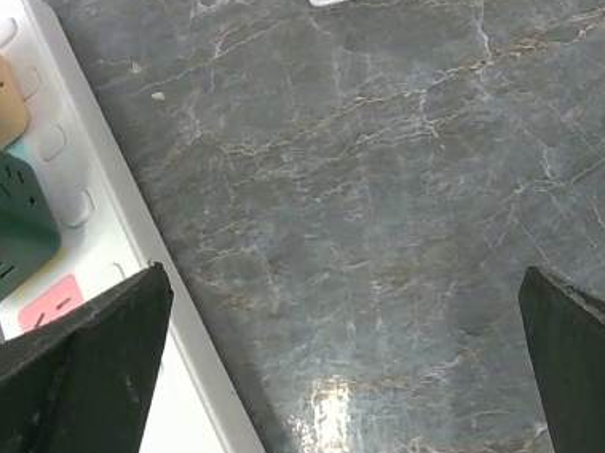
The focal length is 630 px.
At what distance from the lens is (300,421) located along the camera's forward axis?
0.258m

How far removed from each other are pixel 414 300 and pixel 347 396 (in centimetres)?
4.7

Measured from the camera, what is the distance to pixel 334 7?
0.301 meters

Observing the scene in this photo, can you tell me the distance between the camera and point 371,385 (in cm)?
25.0

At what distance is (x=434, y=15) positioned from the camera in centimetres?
27.8

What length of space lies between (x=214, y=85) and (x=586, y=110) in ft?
0.585

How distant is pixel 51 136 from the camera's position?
31.2cm

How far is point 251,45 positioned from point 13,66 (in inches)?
5.02

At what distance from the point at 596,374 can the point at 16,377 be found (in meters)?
0.089

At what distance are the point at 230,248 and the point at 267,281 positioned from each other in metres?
0.025

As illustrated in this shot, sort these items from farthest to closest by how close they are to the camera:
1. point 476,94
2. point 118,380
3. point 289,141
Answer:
point 289,141 → point 476,94 → point 118,380

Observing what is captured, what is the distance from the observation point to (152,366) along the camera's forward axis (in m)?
0.143

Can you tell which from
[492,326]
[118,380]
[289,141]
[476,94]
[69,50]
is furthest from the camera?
[69,50]

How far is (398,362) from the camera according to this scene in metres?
0.248

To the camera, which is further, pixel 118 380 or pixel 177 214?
pixel 177 214

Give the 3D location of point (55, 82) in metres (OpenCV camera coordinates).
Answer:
(-0.124, -0.073, 0.321)

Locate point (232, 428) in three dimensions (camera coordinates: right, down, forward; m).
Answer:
(-0.026, 0.078, 0.247)

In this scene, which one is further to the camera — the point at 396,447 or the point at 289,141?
the point at 289,141

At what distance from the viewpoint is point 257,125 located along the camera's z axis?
0.991ft

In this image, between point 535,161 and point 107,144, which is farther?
point 107,144

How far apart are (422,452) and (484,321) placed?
0.179ft

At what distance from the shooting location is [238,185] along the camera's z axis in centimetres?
29.8

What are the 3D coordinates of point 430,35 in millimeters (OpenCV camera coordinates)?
(58, -87, 277)
